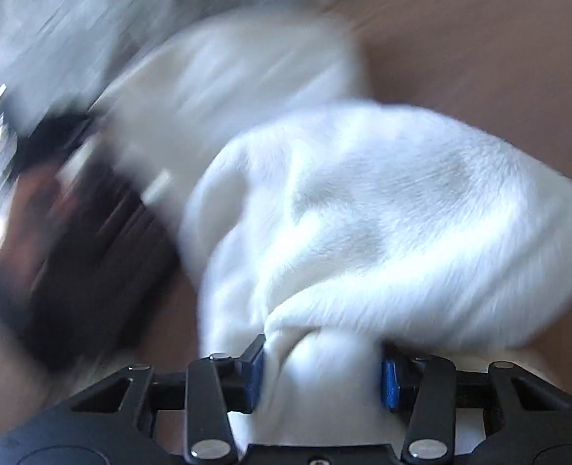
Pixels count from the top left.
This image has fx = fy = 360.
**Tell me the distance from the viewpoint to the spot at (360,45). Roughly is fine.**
approximately 46 cm

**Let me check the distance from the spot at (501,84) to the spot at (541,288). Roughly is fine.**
approximately 26 cm

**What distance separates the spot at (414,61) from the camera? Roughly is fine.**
approximately 36 cm

